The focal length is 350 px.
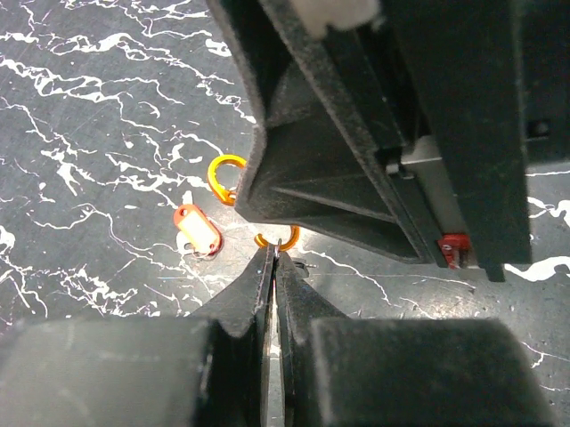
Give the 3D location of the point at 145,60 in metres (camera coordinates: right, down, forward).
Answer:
(-0.128, -0.150, 0.335)

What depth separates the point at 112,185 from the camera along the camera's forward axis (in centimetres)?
30.5

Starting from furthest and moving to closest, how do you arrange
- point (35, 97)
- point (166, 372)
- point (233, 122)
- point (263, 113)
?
point (35, 97) → point (233, 122) → point (263, 113) → point (166, 372)

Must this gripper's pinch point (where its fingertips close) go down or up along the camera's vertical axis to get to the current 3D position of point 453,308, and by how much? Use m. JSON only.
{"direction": "down", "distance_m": 0.044}

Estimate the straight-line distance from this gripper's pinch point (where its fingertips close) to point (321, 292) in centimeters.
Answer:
11.5

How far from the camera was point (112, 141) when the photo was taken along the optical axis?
1.039ft

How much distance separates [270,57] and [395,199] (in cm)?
3.8

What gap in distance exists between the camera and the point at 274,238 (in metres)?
0.269

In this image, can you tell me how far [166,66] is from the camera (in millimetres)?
329

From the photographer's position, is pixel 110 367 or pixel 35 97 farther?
pixel 35 97

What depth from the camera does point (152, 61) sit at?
33.3 centimetres

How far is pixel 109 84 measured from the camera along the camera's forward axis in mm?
334

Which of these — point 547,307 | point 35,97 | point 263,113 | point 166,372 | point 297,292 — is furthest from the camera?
point 35,97

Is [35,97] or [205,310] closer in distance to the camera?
[205,310]

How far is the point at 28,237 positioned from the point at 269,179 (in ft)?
0.956

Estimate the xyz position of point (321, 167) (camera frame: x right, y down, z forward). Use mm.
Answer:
(12, -14, 98)

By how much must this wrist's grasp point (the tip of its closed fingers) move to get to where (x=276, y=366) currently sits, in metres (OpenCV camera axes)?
(0.000, 0.087, 0.096)

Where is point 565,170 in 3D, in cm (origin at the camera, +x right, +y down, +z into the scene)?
(20.6, -3.3, 24.8)

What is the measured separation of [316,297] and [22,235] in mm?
319

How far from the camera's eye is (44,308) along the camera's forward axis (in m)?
0.286

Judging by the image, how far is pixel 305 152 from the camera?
3.65 inches

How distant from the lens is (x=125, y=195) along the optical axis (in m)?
0.300

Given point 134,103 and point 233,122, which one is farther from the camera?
point 134,103

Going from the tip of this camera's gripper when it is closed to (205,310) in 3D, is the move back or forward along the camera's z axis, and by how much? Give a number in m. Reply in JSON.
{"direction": "back", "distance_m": 0.064}

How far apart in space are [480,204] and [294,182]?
0.197 feet

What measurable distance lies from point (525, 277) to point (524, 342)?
43 mm

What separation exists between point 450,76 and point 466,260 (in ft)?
0.189
